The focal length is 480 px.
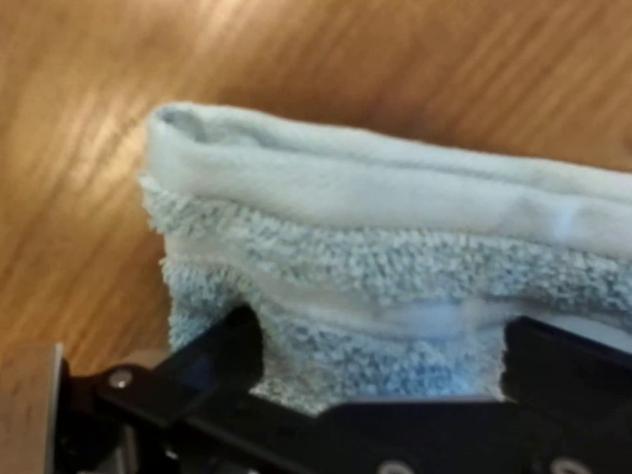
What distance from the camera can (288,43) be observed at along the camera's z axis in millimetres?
118

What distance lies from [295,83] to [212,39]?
23 mm

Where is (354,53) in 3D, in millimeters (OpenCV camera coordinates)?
(9, -44, 118)

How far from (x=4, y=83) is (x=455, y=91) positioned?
117 mm

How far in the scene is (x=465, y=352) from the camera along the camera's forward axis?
0.136 m

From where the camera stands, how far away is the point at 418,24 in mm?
115

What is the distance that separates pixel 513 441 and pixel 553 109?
0.077m

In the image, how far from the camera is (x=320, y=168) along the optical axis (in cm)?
12.1

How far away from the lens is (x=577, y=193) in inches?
4.81

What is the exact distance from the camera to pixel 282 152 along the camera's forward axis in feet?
0.402

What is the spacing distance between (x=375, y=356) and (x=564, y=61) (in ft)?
0.283

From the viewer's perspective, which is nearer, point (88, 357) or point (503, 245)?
point (503, 245)

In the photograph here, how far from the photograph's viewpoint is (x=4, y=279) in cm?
14.5

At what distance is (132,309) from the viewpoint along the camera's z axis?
0.478ft

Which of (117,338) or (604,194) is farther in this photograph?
(117,338)

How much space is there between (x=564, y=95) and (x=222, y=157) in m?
0.083

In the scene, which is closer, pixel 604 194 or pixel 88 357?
pixel 604 194

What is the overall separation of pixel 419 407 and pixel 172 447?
0.047 metres

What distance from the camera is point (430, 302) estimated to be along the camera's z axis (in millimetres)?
130

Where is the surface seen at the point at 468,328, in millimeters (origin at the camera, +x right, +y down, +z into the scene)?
(41, 25, 134)

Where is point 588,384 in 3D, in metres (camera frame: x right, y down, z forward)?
(0.061, 0.033, 0.113)
